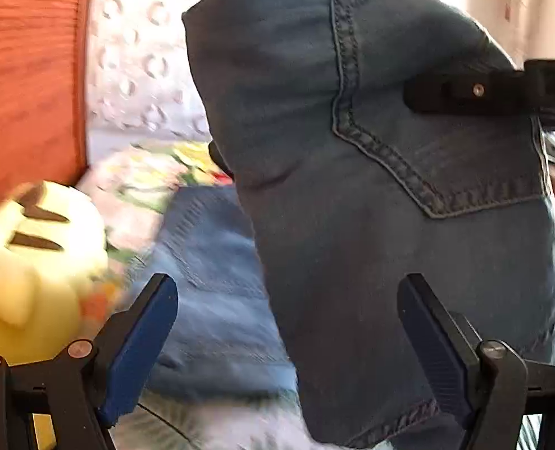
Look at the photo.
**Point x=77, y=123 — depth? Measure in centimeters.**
Roughly 99.5 cm

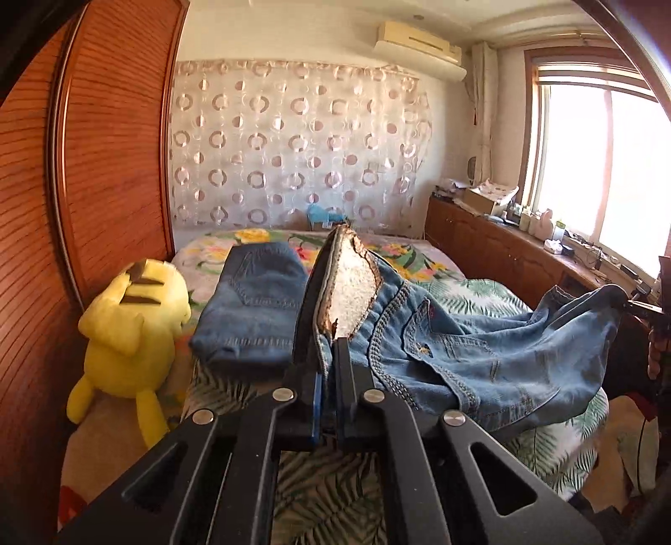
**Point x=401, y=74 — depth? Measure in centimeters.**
Roughly 160.7 cm

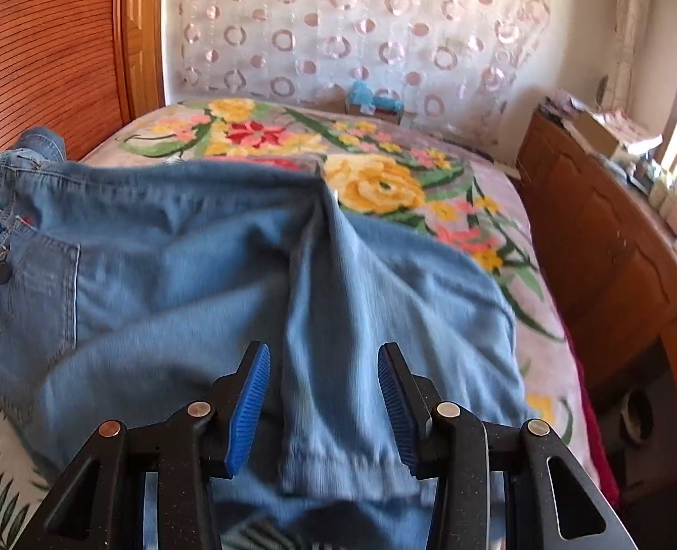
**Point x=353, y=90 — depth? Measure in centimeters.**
Roughly 162.2 cm

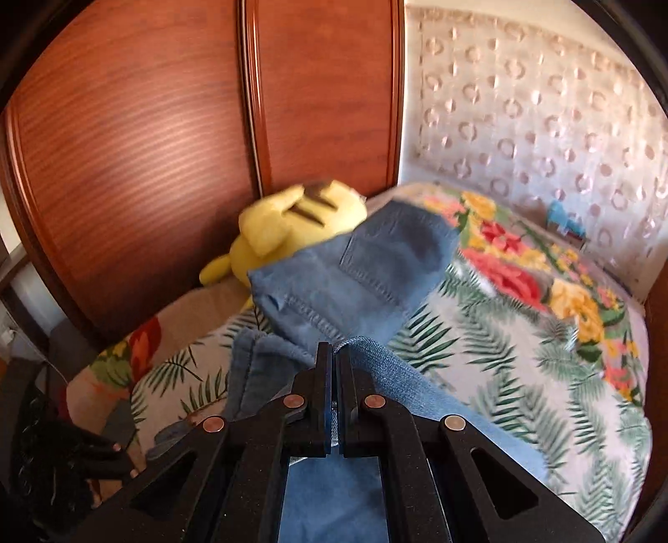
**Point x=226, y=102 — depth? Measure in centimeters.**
Roughly 47.2 cm

